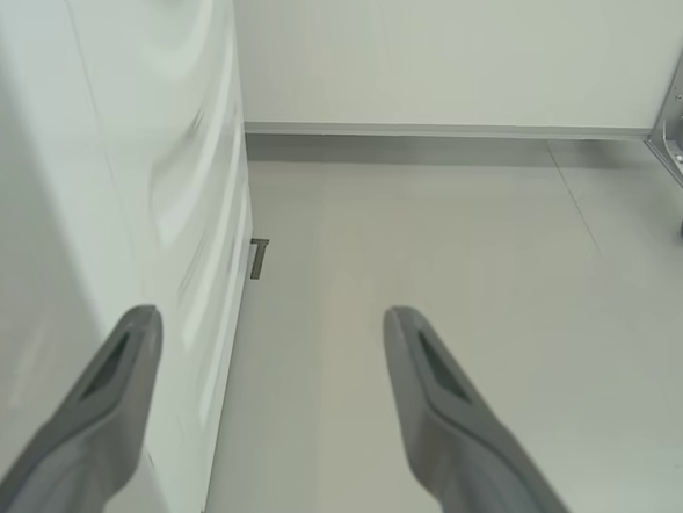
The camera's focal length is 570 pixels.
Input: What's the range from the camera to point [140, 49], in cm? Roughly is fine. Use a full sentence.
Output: Along the camera's viewing axis, point [140, 49] is 31 centimetres out.
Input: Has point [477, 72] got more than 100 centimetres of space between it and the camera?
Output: no
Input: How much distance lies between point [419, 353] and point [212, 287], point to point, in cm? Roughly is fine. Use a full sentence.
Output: The real-world distance between point [419, 353] and point [212, 287] is approximately 43 centimetres.
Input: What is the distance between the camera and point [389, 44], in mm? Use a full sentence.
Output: Point [389, 44] appears at a camera distance of 827 millimetres.
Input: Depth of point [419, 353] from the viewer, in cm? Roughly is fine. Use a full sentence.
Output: The camera is separated from point [419, 353] by 10 centimetres.
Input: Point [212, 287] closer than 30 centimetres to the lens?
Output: no
